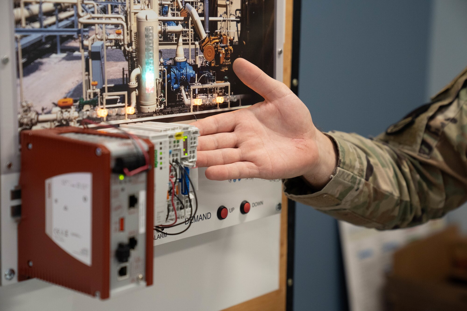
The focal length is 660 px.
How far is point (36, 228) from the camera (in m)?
0.660
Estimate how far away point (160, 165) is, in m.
0.680
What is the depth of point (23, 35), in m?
0.667
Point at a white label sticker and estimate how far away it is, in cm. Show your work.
Position in the image: (70, 213)
Edge pixels: (65, 174), (77, 259)
Span in pixels = sqrt((77 - 65)^2 + (259 - 174)^2) = 86 px
Actual span ≈ 8.1 cm
Distance = focal length * actual span / span in pixels = 660 * 8.1 / 86 = 62.2 cm
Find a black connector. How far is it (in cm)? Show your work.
Position in the image: (128, 163)
Edge pixels: (112, 168), (145, 158)
Span in pixels = sqrt((145 - 112)^2 + (168 - 158)^2) = 34 px
Actual span ≈ 3.2 cm
Distance = focal length * actual span / span in pixels = 660 * 3.2 / 34 = 62.1 cm
